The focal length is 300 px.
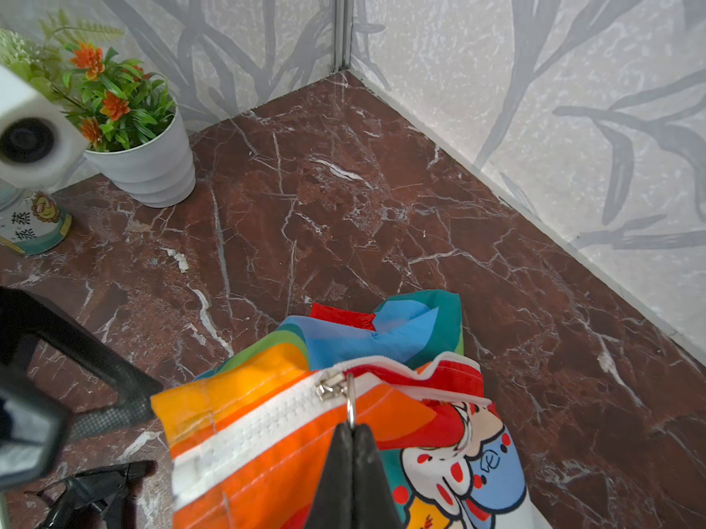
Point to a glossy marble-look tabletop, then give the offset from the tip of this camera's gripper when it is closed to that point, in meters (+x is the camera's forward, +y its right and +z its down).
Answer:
[347,205], offset (0.383, -0.006, -0.139)

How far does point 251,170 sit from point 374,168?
0.209m

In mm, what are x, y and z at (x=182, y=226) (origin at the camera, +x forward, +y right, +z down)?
(438, -253, -52)

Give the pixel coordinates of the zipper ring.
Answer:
(350,405)

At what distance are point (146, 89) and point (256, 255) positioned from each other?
8.72 inches

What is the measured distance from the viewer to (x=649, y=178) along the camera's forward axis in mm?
380

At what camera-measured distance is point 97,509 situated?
0.269 meters

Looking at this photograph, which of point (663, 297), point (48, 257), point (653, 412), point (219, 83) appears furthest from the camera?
point (219, 83)

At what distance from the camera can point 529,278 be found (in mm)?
437

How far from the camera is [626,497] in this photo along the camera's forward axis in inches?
12.59

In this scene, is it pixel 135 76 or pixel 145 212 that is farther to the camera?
pixel 145 212

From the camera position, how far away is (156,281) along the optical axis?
39.5 centimetres

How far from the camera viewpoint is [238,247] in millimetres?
428

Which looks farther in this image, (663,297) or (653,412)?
(663,297)

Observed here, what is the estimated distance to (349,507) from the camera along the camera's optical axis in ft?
0.208

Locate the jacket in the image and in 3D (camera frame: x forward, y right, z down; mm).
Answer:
[256,411], at (119, -39, 56)

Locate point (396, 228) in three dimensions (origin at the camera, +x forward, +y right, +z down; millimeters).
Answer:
(463, 67, -52)

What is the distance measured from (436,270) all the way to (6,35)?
1.764ft

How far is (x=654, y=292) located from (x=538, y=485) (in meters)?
0.318

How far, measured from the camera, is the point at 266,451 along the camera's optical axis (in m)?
0.112
